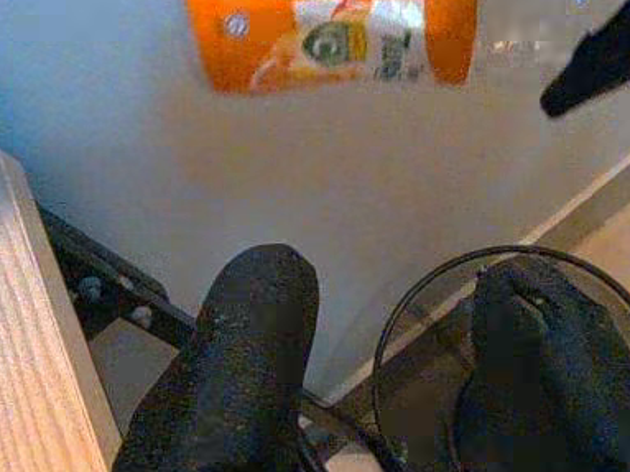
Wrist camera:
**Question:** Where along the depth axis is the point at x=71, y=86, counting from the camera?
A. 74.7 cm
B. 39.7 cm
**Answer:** B.

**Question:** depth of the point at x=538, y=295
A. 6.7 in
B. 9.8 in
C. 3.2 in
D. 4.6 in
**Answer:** C.

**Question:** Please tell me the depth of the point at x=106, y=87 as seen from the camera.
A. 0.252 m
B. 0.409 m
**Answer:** B.

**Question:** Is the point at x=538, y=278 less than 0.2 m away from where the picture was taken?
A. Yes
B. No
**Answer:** A.

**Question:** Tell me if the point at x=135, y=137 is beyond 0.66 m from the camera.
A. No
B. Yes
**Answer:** A.

